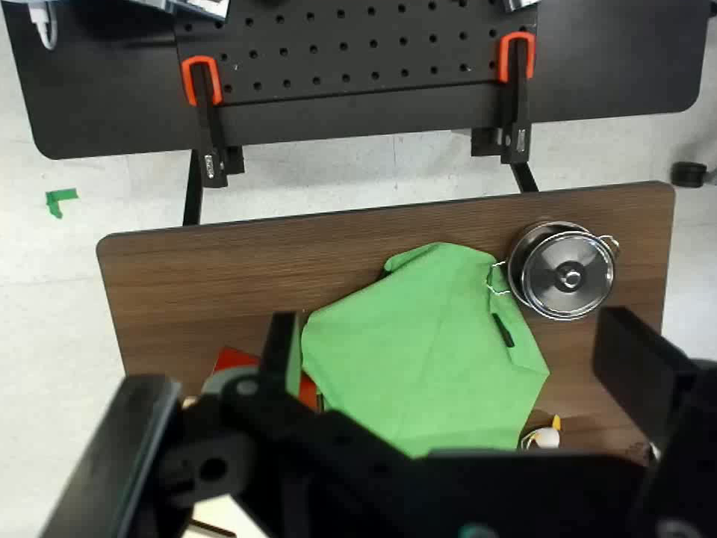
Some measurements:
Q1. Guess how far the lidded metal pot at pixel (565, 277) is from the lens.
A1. Approximately 22.7 inches.

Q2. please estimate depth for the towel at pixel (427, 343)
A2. Approximately 25.3 inches.

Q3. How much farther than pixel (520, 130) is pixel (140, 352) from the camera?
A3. Approximately 5.4 inches.

